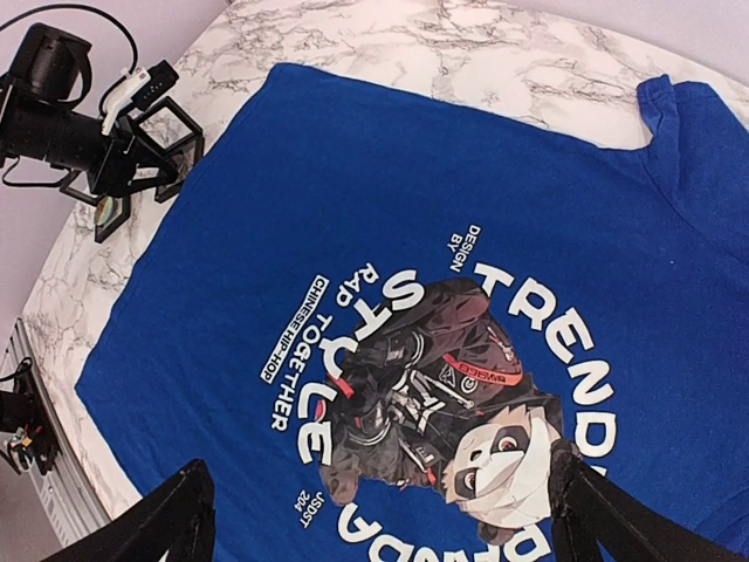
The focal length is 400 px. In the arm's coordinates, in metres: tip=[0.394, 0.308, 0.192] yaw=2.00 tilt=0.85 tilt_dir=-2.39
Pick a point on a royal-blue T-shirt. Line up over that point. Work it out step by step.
Royal-blue T-shirt: at (399, 292)
Going straight down, the gripper lands at: (465, 446)
Error right in the picture: about -0.040 m
Error up in the picture: about 0.108 m
Picture right, in the arm's axes = (cos(yaw), sin(yaw)) = (cos(2.00), sin(2.00)) = (-0.416, 0.909)
Picture up, in the arm's axes = (-sin(yaw), cos(yaw)) = (-0.909, -0.416)
Move = error right * picture right + error up * picture up = -0.040 * (-0.416, 0.909) + 0.108 * (-0.909, -0.416) = (-0.082, -0.081) m
New position = tip + move = (0.394, 0.308) + (-0.082, -0.081) = (0.312, 0.227) m
Distance to move = sqrt((-0.082)^2 + (-0.081)^2) = 0.115 m
Lined up before the move (within 0.02 m)? 0.115 >= 0.02, so no
